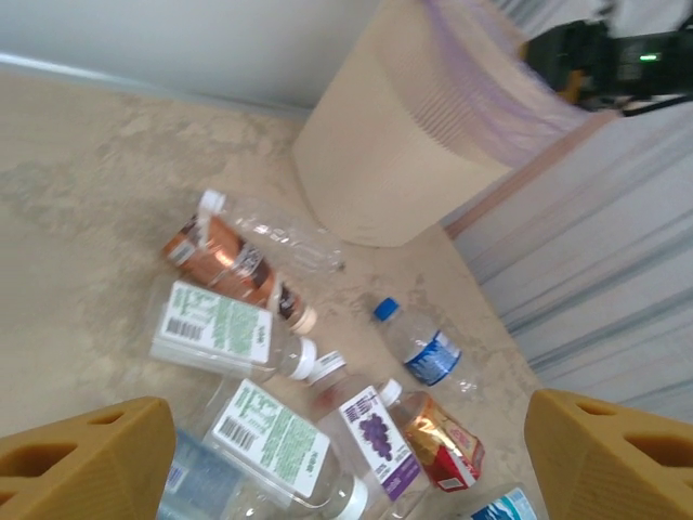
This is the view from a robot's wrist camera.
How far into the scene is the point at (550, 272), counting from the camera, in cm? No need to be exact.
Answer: Around 74 cm.
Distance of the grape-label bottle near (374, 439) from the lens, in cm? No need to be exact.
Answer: It's about 39 cm away.
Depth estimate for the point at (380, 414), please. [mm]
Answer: Looks like 411 mm.
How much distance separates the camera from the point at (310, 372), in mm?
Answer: The camera is 400 mm from the point at (310, 372).
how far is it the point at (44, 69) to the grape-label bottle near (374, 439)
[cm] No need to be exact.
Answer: Estimated: 51 cm.
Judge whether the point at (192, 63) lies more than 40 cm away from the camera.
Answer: Yes.
